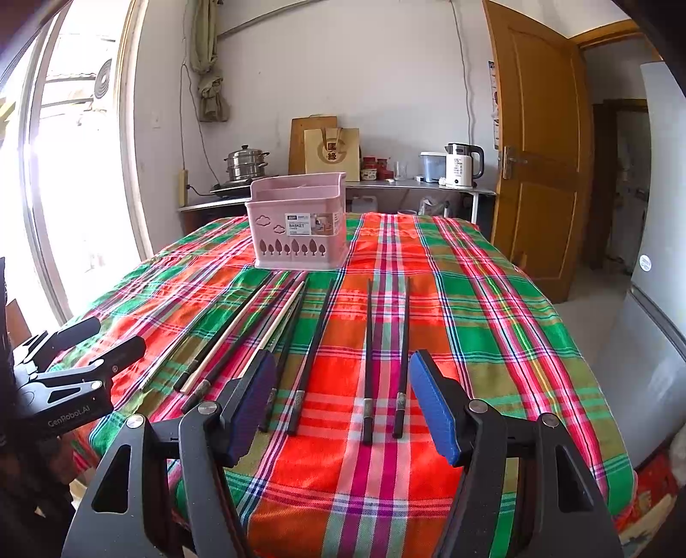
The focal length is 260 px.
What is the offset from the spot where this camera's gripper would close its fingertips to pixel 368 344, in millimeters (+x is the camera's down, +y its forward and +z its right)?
(17, 116, 25)

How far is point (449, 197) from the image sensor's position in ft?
4.980

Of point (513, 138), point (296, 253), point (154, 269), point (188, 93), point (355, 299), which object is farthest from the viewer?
point (188, 93)

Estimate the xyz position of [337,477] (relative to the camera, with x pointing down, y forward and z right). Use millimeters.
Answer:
(115, 131, -2)

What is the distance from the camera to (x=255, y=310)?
1.002 ft

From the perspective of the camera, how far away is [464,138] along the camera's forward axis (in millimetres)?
1400

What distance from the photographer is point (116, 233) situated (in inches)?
45.34

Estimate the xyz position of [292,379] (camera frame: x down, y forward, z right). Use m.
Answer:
(0.077, 0.211, -0.041)

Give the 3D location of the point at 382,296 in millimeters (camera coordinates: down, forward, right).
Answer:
(10, 320, 51)

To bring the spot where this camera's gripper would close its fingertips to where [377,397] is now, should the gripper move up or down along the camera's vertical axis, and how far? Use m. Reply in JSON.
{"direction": "down", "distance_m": 0.047}

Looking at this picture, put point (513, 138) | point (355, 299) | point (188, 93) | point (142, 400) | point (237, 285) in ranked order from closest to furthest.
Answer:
point (142, 400) < point (355, 299) < point (237, 285) < point (513, 138) < point (188, 93)

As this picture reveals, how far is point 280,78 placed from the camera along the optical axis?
136.7 centimetres

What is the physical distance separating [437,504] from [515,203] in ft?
4.932

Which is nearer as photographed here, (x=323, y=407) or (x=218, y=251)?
(x=323, y=407)

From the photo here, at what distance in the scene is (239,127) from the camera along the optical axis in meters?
1.550

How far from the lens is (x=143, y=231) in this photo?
1.180 m

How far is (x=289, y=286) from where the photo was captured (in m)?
0.351

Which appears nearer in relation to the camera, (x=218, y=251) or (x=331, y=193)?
(x=331, y=193)

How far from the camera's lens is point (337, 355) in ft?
0.770

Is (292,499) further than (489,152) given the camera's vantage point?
No

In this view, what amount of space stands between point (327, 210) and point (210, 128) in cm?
182.6

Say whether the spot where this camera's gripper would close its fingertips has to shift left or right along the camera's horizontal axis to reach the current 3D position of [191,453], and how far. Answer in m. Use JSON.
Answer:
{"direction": "left", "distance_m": 0.040}

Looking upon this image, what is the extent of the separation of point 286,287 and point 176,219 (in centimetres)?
147.3

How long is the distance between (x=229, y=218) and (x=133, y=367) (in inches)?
25.49

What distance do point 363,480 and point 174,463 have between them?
128 millimetres

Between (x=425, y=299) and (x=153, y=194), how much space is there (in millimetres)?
1557

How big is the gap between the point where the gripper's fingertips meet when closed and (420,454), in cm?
8.8
